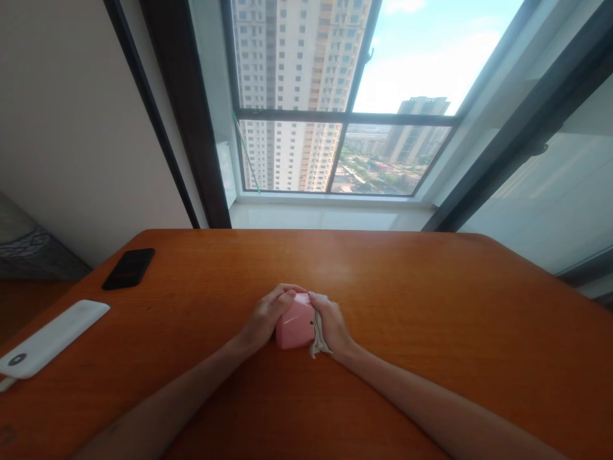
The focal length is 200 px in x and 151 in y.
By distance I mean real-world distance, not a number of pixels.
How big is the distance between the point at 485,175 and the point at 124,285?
117.7 cm

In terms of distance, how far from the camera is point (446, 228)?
0.945 m

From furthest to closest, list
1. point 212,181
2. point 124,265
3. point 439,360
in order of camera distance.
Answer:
point 212,181, point 124,265, point 439,360

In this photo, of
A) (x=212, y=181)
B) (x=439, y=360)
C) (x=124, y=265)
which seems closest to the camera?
(x=439, y=360)

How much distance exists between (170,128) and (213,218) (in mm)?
398

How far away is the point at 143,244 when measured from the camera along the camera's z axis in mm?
573

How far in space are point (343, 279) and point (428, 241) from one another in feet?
1.223

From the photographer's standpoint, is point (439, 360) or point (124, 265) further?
point (124, 265)

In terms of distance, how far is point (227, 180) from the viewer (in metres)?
1.902

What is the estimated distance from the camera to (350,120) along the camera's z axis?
1.859 m

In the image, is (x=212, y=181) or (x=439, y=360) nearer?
(x=439, y=360)

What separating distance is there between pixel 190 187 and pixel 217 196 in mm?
108

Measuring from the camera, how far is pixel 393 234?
72.1cm

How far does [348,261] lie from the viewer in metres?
0.569

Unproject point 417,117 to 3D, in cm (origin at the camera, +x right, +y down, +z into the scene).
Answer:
(109.9, -148.1, 210.2)

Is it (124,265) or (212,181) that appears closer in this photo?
(124,265)

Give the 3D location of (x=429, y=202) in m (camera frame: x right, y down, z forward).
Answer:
(1.436, -0.425, 2.532)

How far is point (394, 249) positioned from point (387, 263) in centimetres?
8.5

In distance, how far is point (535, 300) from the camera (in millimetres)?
533

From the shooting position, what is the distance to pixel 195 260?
0.518 metres

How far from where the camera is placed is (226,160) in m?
1.780

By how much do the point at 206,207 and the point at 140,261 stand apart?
31.6cm

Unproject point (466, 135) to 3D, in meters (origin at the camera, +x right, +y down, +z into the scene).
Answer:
(1.389, -1.095, 1.911)
